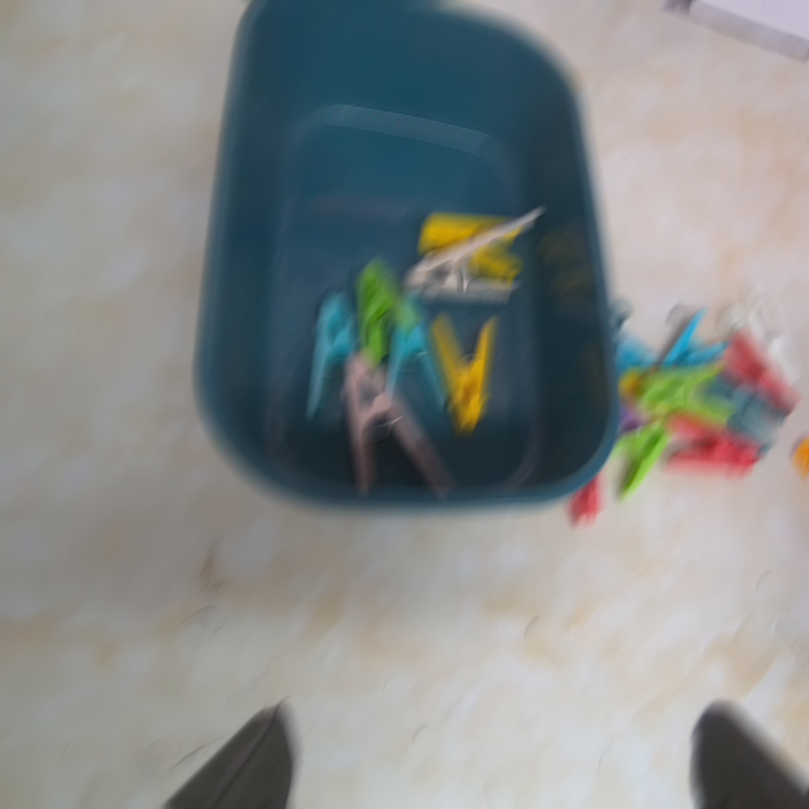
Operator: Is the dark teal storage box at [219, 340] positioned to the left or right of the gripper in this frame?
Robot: I'd say left.
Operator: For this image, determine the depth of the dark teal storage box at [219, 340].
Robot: 18.2 cm.
